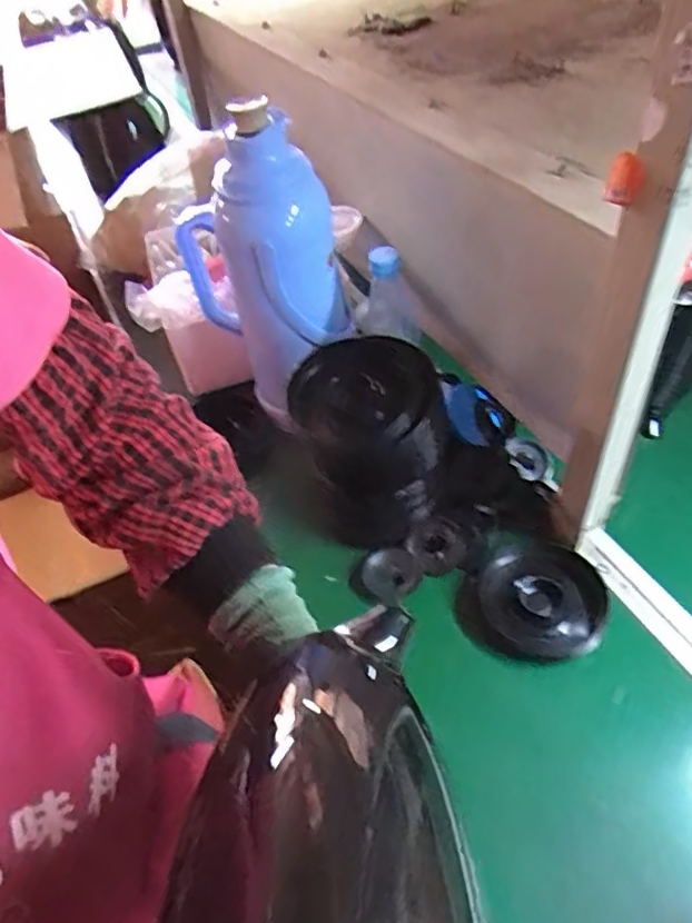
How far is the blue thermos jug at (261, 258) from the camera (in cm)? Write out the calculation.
Edge pixels: (258, 97), (287, 426)
Real size ≈ 37.1 cm
Size in pixels = √((287 - 258)² + (426 - 97)²) = 330 px
Focal length ≈ 650 px
Depth = focal length × real size / size in pixels = 650 × 37.1 / 330 = 73.1 cm
